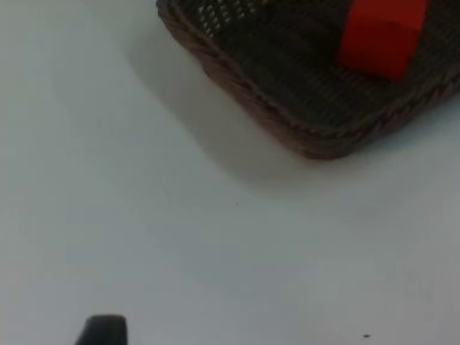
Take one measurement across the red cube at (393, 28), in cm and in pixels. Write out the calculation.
True size ≈ 4.7 cm
Opposite edges: (350, 16), (418, 36)
Size in pixels = √((418 - 350)² + (36 - 16)²) = 71 px
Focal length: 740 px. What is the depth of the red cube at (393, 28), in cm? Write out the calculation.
Distance = focal length × true size / size in pixels = 740 × 4.7 / 71 = 49.0 cm
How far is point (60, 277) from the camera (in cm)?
45.8
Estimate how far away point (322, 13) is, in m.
0.592
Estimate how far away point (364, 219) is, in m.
0.481
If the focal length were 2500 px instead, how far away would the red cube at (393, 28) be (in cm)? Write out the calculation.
Distance = focal length × true size / size in pixels = 2500 × 4.7 / 71 = 165.5 cm
